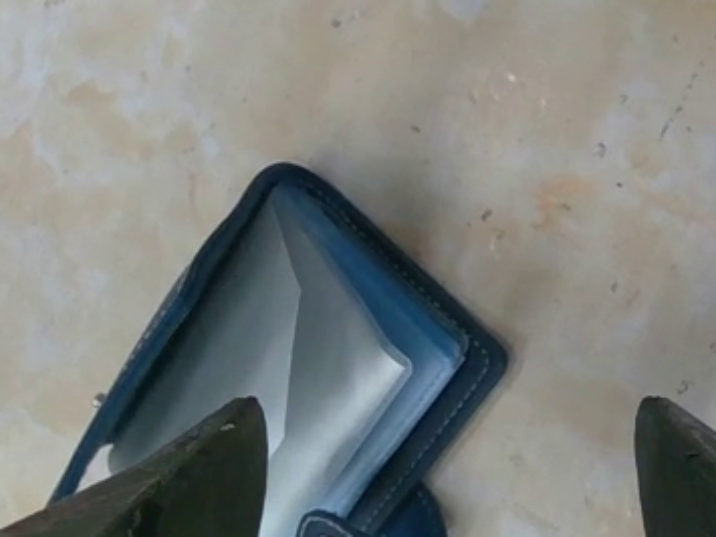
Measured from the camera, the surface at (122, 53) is 0.271 m away.
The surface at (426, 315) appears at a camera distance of 0.207 m.
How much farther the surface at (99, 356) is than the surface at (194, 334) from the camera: 0.057 m.
